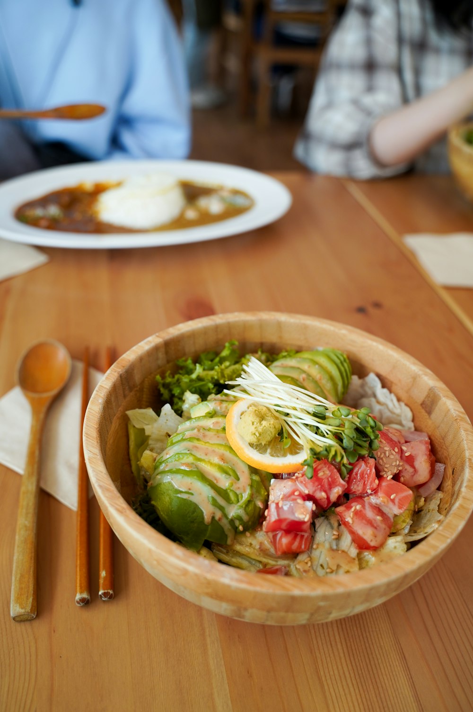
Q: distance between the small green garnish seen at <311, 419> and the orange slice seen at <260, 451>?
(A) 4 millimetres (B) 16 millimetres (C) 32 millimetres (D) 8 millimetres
(C) 32 millimetres
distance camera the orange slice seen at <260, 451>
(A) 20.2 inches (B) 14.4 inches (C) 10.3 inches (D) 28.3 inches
(B) 14.4 inches
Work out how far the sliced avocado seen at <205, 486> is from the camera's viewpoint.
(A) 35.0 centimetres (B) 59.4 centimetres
(A) 35.0 centimetres
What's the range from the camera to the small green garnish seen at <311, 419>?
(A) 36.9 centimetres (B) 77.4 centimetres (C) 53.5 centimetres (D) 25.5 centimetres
(A) 36.9 centimetres
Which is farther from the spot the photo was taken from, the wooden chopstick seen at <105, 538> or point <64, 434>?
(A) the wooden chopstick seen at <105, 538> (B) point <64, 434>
(B) point <64, 434>
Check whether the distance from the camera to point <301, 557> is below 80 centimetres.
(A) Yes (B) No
(A) Yes
